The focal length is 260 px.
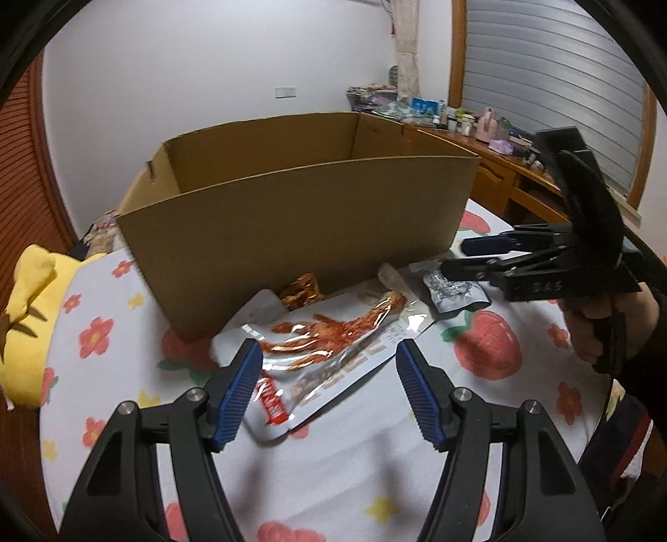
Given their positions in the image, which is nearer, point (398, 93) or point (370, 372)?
point (370, 372)

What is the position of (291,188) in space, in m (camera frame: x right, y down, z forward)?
(-0.023, -0.051, 0.141)

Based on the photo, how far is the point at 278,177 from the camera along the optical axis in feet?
0.43

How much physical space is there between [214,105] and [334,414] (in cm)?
199.9

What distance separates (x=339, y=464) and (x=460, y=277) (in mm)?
161

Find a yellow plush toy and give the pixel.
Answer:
[29, 325]

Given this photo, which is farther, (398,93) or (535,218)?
(398,93)

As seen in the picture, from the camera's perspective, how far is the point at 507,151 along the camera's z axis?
1042mm

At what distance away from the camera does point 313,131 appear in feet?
1.11

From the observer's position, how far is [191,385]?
0.517ft

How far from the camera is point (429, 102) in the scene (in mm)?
1496

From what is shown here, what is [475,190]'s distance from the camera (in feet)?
3.93

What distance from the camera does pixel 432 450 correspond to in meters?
0.13

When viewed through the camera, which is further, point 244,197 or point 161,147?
point 161,147

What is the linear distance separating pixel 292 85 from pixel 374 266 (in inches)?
79.06

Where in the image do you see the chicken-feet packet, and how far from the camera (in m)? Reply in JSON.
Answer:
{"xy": [334, 338], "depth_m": 0.171}

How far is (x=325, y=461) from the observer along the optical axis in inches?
5.00

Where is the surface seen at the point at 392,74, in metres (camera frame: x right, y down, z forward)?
(0.541, -1.805, 1.721)

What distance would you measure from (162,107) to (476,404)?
2061mm
